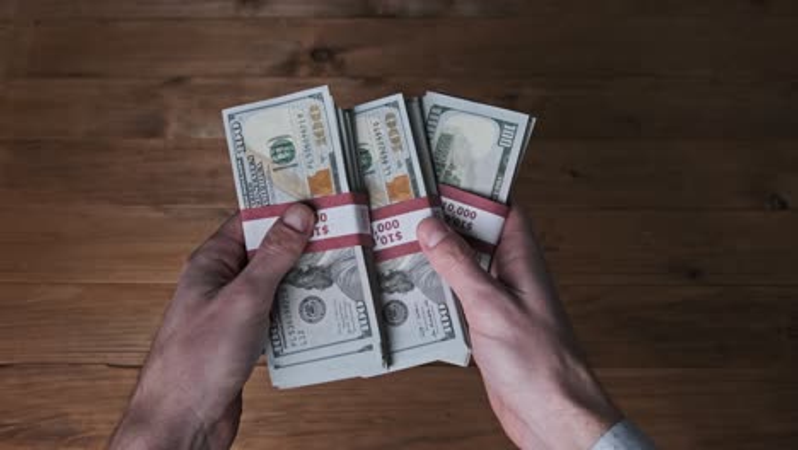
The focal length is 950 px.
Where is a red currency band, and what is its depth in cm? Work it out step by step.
Position in the image: (306, 201)
Edge pixels: (241, 215), (367, 196)
Apparent size = √((367 − 241)² + (215 − 196)²) = 127 px
Real size ≈ 6.9 cm
Distance from the camera = focal length × real size / apparent size = 950 × 6.9 / 127 = 51.6 cm
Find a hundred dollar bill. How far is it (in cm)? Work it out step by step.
Position in the image: (318, 278)
Edge pixels: (277, 101), (335, 377)
Apparent size = √((335 − 277)² + (377 − 101)²) = 282 px
Real size ≈ 15.3 cm
Distance from the camera = focal length × real size / apparent size = 950 × 15.3 / 282 = 51.5 cm
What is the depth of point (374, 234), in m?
0.523
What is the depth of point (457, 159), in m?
0.548
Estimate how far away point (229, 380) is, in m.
0.474
